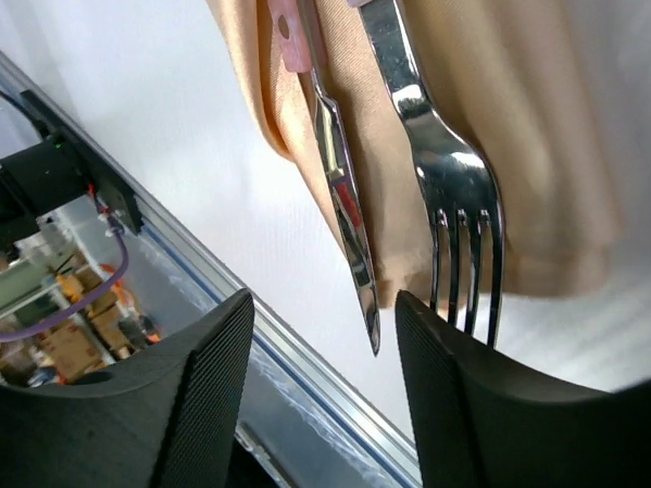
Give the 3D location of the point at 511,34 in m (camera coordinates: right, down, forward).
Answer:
(0.040, -0.045, 0.090)

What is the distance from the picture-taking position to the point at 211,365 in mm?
96

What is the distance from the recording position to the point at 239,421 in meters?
0.668

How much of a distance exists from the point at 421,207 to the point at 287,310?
0.178m

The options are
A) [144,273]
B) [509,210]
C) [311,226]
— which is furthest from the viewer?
[144,273]

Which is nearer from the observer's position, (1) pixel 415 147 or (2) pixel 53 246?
(1) pixel 415 147

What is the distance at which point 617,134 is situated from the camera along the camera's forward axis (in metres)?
0.090

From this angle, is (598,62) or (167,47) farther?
(167,47)

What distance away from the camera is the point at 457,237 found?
0.119 m

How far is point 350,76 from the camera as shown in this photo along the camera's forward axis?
0.115 m

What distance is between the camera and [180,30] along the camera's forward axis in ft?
0.619

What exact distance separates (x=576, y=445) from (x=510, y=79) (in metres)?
0.076

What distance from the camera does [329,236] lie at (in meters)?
0.196

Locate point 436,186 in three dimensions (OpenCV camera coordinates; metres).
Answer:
(0.030, -0.016, 0.114)

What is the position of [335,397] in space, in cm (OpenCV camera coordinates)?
(0.7, 11.2, 31.0)

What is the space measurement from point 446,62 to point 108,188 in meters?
0.389

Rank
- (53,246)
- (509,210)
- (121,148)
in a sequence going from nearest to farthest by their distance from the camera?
(509,210)
(121,148)
(53,246)

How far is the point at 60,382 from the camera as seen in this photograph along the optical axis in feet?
12.105

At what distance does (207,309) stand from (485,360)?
36.7 cm

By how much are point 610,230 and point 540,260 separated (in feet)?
0.056

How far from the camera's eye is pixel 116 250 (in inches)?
24.24

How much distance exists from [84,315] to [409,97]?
4532 millimetres

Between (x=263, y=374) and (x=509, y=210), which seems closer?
(x=509, y=210)
